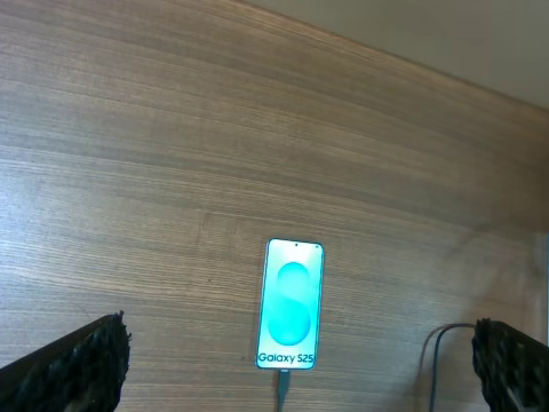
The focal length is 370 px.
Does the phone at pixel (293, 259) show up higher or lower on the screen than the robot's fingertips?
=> higher
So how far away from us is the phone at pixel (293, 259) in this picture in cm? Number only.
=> 44.1
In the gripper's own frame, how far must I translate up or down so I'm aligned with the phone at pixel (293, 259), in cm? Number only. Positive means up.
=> -17.8
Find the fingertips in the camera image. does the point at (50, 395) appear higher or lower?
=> lower
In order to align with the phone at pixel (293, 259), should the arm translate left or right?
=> left
